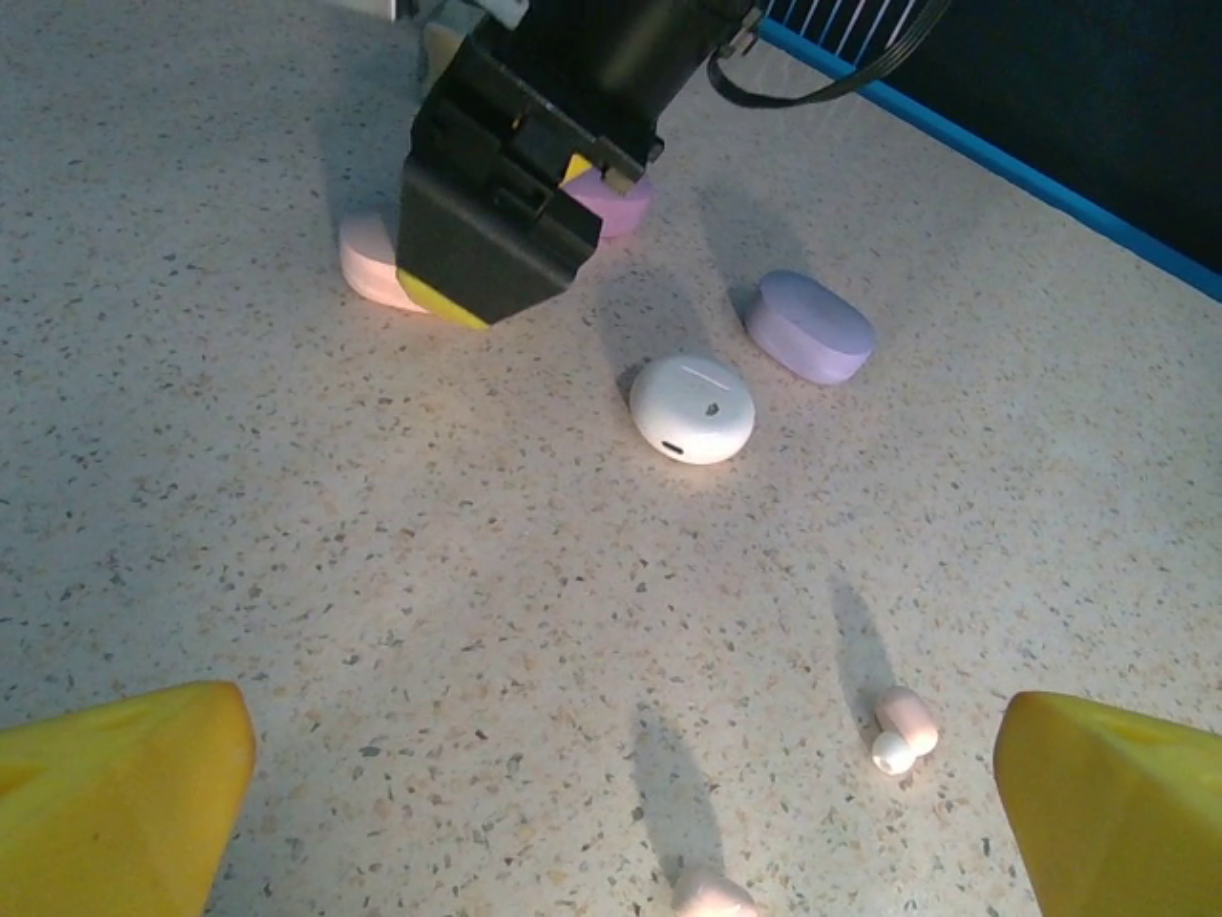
How about the lilac case at (808, 325), does it exceed 0.02 metres across? Return a boolean.
True
I'm wondering whether the shut white case at (692, 407) is less wide than 0.09 metres. Return a boolean.
True
The lilac case at (808, 325): how long?
0.057 metres.
